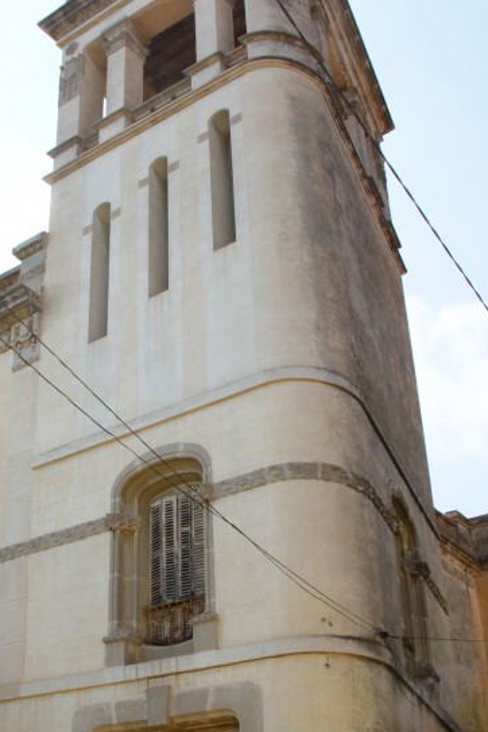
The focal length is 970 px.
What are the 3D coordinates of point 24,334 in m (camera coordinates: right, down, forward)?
(-4.70, -0.67, 20.73)

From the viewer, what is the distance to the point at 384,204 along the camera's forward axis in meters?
26.4

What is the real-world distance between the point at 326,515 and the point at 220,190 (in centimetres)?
739

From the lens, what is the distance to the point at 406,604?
1884 centimetres

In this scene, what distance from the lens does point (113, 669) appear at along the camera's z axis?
1566cm

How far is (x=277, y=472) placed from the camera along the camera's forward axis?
1534cm

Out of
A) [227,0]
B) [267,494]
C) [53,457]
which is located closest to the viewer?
[267,494]

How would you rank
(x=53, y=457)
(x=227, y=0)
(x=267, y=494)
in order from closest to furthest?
(x=267, y=494)
(x=53, y=457)
(x=227, y=0)

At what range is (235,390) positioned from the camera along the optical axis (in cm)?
1650

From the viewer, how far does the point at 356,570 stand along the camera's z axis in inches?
586

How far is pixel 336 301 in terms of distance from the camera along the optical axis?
17.6 meters

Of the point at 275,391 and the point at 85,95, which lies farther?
the point at 85,95

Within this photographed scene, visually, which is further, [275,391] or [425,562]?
[425,562]

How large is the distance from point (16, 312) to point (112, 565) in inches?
272

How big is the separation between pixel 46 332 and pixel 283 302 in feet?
19.9

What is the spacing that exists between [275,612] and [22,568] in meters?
5.91

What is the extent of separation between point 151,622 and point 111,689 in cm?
129

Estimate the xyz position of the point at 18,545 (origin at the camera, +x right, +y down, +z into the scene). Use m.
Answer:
(-4.30, 3.41, 18.33)

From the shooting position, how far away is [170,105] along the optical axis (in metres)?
21.0

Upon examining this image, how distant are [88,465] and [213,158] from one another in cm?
667

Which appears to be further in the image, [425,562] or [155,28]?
[155,28]

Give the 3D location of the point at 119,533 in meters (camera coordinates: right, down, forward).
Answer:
(-2.19, 2.93, 16.96)

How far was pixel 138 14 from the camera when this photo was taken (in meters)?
23.7
